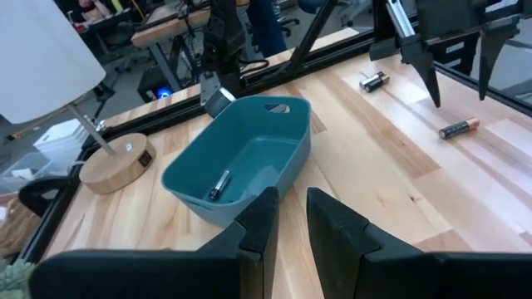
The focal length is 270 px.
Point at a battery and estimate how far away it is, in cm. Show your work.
Pixel: (460, 128)
Endpoints: (440, 135), (479, 121)
Apparent size = √((479 − 440)² + (135 − 121)²) = 41 px
Physical size ≈ 5.3 cm
Depth = focal length × physical size ÷ apparent size = 270 × 5.3 ÷ 41 = 34.9 cm
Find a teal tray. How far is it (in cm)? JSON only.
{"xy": [252, 144], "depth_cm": 46.2}
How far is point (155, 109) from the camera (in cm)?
71.6
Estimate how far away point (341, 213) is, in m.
0.08
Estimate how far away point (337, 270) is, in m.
0.07
